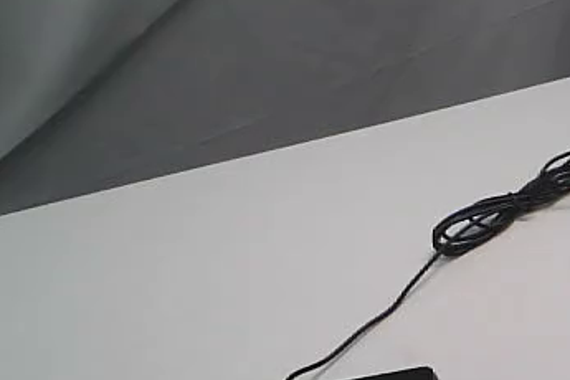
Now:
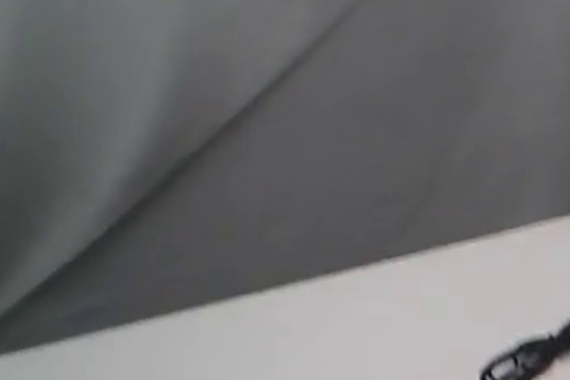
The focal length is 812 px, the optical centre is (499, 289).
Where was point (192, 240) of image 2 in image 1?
[143, 131]
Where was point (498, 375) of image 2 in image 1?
[452, 236]
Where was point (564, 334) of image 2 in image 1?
[525, 194]
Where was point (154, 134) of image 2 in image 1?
[97, 13]
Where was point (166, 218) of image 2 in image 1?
[114, 107]
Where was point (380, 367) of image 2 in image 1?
[328, 233]
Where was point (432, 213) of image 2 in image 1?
[398, 107]
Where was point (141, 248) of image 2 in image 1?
[88, 139]
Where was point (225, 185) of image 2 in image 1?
[176, 72]
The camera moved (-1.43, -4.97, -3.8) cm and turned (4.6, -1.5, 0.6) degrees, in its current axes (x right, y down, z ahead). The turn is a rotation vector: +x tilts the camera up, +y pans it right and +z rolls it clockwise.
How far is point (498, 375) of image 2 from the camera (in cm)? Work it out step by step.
In image 1: (452, 236)
Lens distortion: small
With the camera's turn undone = (452, 236) rotated by (-4.6, 1.5, -0.6) degrees = (473, 302)
Disparity in y = 302 - 375 = -73 px
Pixels from centre = 302 - 289 = 13 px
Depth = (focal length * move down - pixels from centre * move ahead) / disparity = (812 * (-4.97) - 13 * (-3.8)) / (-73) = (-4035.64 - (-49.4)) / (-73) = -3986.24 / (-73) = 54.6 cm
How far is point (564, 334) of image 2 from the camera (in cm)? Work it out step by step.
In image 1: (525, 194)
Lens distortion: small
With the camera's turn undone = (525, 194) rotated by (-4.6, 1.5, -0.6) degrees = (545, 259)
Disparity in y = 259 - 334 = -75 px
Pixels from centre = 259 - 289 = -30 px
Depth = (focal length * move down - pixels from centre * move ahead) / disparity = (812 * (-4.97) - (-30) * (-3.8)) / (-75) = (-4035.64 - 114) / (-75) = -4149.64 / (-75) = 55.3 cm
